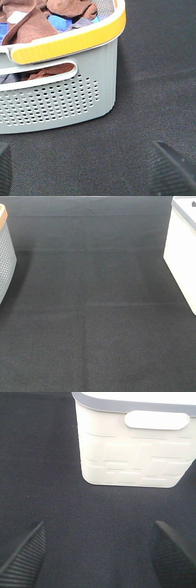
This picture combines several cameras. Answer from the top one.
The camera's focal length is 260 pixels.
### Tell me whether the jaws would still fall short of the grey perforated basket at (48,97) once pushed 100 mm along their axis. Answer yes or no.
yes

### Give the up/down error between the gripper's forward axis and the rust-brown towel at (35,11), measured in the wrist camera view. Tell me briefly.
Should be 45 mm up.

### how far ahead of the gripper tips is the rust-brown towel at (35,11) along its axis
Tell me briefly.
394 mm along the approach axis.

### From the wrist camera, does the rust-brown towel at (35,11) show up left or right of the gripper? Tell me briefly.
Left for the rust-brown towel at (35,11).

